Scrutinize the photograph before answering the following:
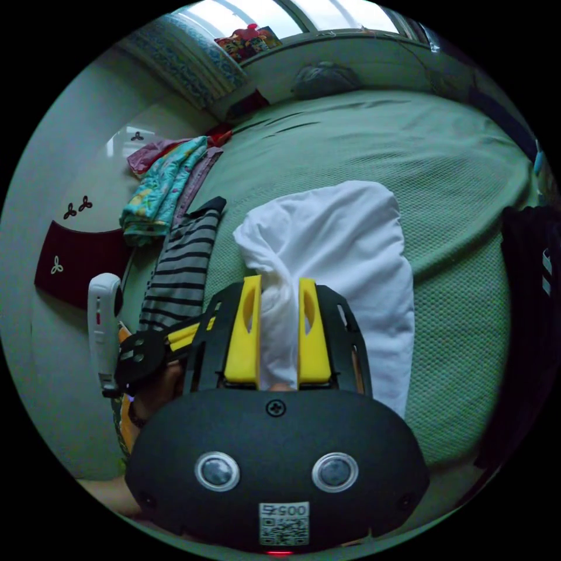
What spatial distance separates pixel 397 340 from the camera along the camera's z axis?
182 mm

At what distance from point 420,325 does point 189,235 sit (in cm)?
54.7

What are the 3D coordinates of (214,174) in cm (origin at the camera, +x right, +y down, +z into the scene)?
(-31.8, -52.4, 63.5)

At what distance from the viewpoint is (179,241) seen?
16.63 inches

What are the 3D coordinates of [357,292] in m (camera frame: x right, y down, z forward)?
(0.106, 0.009, 0.217)

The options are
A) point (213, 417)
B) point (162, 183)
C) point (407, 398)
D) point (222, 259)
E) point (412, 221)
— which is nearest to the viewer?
point (213, 417)

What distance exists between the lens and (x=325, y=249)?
249mm

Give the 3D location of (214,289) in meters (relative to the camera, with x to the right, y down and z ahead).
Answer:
(-0.155, 0.008, 0.356)

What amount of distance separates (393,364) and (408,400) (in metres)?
0.061

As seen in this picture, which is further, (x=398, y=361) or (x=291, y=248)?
(x=291, y=248)

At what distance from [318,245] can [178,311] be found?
350mm

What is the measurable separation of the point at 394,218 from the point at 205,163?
911mm

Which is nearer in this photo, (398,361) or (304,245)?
(398,361)

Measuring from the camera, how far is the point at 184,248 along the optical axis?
0.398 metres

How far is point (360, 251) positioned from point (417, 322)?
13.4cm

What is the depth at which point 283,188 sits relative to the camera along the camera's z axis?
364 millimetres

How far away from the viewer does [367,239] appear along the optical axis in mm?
224

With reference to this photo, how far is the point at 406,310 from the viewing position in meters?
0.173

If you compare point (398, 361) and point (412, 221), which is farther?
point (412, 221)

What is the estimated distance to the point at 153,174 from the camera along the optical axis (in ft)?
1.962

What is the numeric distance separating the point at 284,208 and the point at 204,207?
0.282 meters

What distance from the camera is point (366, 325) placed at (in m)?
0.204

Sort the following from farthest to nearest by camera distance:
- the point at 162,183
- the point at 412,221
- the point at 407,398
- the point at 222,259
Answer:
the point at 162,183 > the point at 222,259 > the point at 412,221 > the point at 407,398
